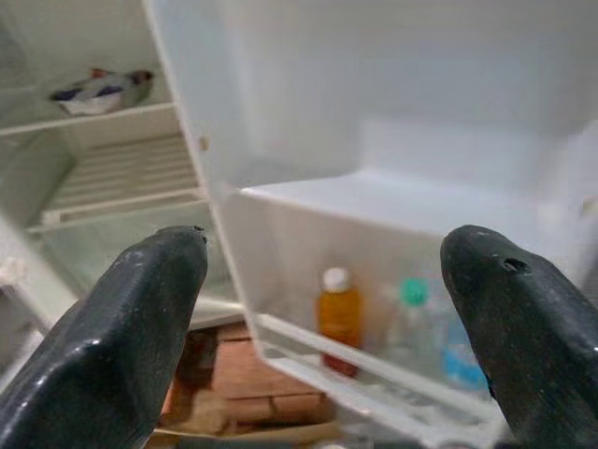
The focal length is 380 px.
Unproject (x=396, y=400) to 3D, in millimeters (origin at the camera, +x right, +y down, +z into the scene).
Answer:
(131, 251, 536)

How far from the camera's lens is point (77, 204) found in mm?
711

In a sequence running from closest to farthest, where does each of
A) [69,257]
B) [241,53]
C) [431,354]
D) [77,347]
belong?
[77,347] → [241,53] → [431,354] → [69,257]

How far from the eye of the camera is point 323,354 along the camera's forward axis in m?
0.591

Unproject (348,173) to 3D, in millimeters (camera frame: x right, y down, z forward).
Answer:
(49, -54, 418)

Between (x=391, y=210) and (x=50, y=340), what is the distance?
0.334 meters

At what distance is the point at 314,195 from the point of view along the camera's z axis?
0.403 meters

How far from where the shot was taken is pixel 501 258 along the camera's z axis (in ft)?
0.253

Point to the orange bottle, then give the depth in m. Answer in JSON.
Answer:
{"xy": [338, 319], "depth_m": 0.533}

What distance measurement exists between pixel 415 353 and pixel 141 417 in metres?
0.484

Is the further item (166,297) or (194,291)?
(194,291)

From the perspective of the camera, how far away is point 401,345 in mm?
505

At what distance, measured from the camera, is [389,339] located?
0.513 metres

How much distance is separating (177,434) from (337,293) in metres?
0.583

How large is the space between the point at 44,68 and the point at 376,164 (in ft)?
2.511

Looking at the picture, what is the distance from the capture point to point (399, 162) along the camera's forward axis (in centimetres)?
39.3

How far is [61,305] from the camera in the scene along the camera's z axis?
0.739 metres

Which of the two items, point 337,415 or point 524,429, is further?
point 337,415
